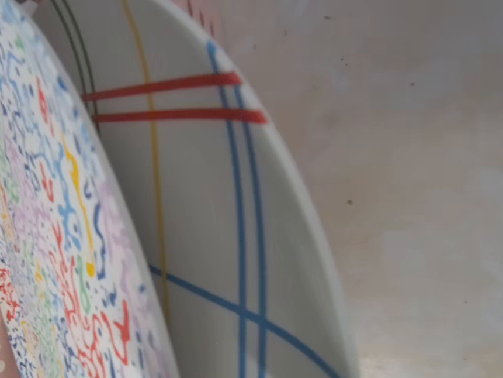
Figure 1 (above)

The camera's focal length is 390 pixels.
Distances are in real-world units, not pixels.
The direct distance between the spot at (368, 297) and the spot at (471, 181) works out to 5.9 centimeters.
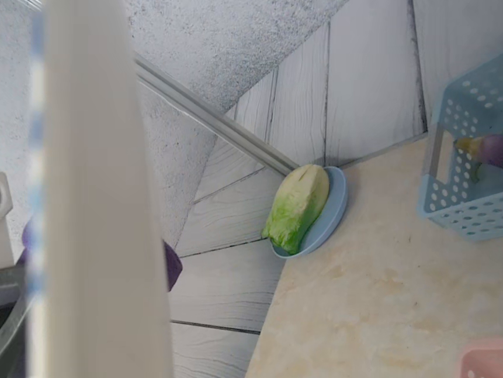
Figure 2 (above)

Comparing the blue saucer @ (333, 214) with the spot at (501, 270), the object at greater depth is the blue saucer @ (333, 214).
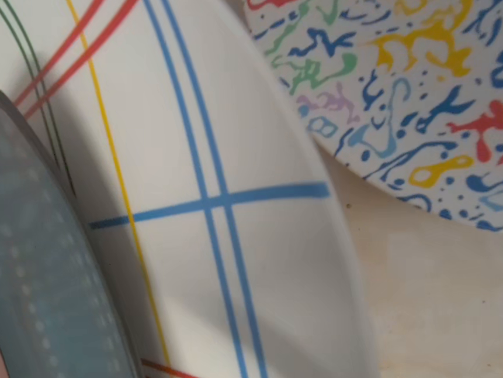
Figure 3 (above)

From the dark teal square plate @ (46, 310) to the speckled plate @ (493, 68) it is 18.6 centimeters.
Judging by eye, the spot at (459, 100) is 18.2 centimeters from the camera.
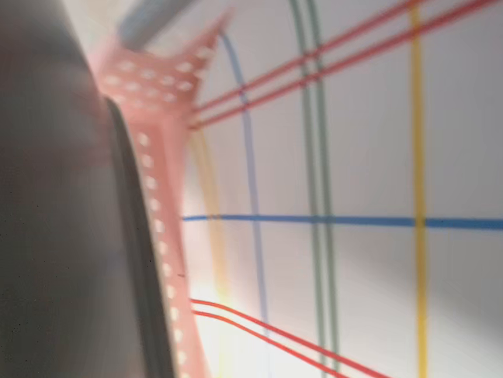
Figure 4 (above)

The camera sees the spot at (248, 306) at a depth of 24.4 centimeters.
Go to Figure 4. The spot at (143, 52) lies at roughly 20.1 centimeters from the camera.
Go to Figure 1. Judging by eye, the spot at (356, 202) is 19.8 centimeters from the camera.
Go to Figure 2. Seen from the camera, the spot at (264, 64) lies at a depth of 76.9 centimeters.
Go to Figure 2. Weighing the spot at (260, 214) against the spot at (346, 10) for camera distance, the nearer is the spot at (346, 10).
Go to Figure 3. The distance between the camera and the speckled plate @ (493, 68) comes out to 18.0 centimeters.
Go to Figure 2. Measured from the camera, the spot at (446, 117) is 64.2 centimeters away.
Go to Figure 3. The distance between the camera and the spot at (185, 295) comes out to 11.2 centimeters.
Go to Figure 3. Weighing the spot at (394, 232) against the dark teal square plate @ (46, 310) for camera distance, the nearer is the dark teal square plate @ (46, 310).
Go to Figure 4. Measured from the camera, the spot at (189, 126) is 26.7 centimeters away.
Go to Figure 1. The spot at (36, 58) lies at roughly 9.6 centimeters from the camera.
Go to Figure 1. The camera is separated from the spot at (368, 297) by 20.2 centimeters.
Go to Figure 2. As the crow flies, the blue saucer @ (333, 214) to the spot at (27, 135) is 57.9 centimeters.
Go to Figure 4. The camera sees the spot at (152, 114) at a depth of 24.8 centimeters.
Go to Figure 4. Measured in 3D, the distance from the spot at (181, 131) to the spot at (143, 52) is 7.5 centimeters.
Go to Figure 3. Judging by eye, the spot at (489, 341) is 18.3 centimeters from the camera.
